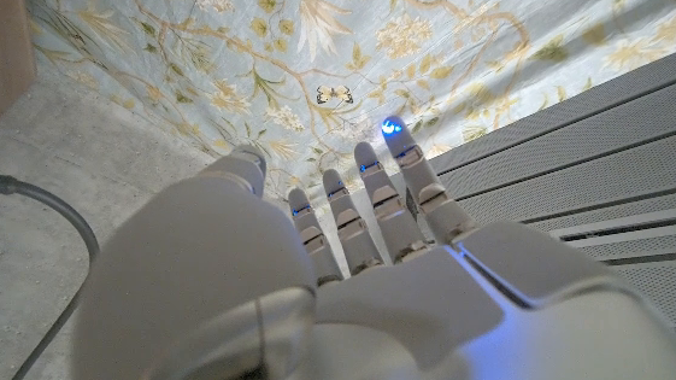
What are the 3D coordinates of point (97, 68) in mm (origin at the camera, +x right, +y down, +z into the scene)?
(-586, -270, 695)

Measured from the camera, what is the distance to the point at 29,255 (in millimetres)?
614

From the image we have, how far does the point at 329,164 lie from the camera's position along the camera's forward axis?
0.825m

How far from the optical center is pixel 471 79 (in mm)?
520

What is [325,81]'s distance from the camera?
1.936 feet

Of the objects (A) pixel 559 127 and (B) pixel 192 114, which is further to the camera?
(B) pixel 192 114

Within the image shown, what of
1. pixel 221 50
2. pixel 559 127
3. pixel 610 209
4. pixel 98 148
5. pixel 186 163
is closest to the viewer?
pixel 610 209

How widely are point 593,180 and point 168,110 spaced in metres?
0.980

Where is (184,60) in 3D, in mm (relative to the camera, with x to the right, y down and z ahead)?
(-334, -258, 618)

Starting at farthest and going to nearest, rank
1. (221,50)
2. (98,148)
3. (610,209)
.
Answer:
1. (98,148)
2. (221,50)
3. (610,209)

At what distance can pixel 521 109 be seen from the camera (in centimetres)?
54.8

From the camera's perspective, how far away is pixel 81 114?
2.494 feet

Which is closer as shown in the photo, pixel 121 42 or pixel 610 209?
pixel 610 209

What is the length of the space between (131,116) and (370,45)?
0.730 metres

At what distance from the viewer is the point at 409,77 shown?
54.5cm

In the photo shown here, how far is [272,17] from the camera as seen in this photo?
19.76 inches

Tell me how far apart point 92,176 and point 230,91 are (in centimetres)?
43.6

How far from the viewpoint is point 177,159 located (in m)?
0.887

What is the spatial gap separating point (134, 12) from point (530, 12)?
0.700 metres

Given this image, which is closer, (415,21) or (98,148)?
(415,21)

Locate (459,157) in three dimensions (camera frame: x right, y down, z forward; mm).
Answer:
(296, -71, 644)

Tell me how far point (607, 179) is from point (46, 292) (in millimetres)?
1136

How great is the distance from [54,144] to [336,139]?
0.704 m
